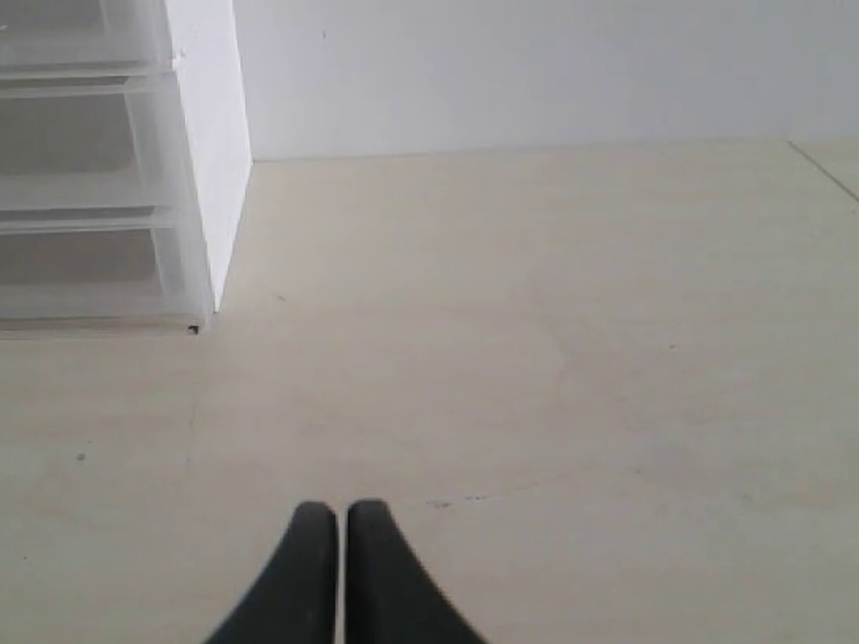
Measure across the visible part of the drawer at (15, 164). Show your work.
Physical size ~ 6.7 cm
Edges: (13, 87), (17, 209)
Size in the image = sqrt((17 - 13)**2 + (209 - 87)**2) = 122 px
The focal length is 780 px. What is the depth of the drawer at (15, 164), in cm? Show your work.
Depth = focal length * physical size / size in the image = 780 * 6.7 / 122 = 42.8 cm
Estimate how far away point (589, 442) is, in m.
0.383
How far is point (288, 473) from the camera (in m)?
0.372
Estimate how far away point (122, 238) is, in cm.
44.9
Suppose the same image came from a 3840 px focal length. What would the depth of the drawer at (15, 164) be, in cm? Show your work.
Depth = focal length * physical size / size in the image = 3840 * 6.7 / 122 = 210.9 cm
